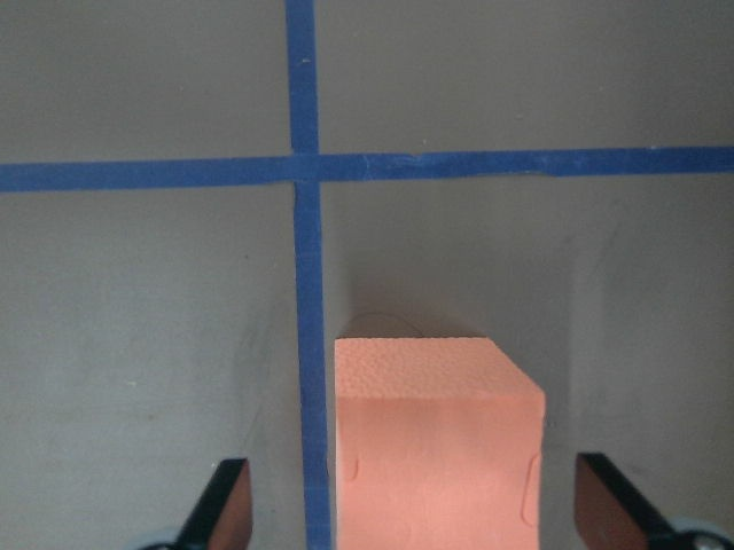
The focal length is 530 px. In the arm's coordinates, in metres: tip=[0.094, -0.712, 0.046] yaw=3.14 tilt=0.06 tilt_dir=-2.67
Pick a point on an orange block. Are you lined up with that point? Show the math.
Orange block: pixel (439, 417)
Spot straight below the gripper: (409, 468)
Error right in the picture ≈ 0.007 m
Error up in the picture ≈ 0.019 m
Picture right, in the arm's axes = (cos(yaw), sin(yaw)) = (cos(3.14), sin(3.14)) = (-1.000, 0.002)
Picture up, in the arm's axes = (-sin(yaw), cos(yaw)) = (-0.002, -1.000)
Move = error right · picture right + error up · picture up = 0.007 · (-1.000, 0.002) + 0.019 · (-0.002, -1.000) = (-0.007, -0.019) m
Goal = tip + move = (0.094, -0.712) + (-0.007, -0.019) = (0.087, -0.731) m
Length of the move = √((-0.007)² + (-0.019)²) = 0.02025 m
Lined up (within 0.02 m)? 0.02025 ≥ 0.02, so no
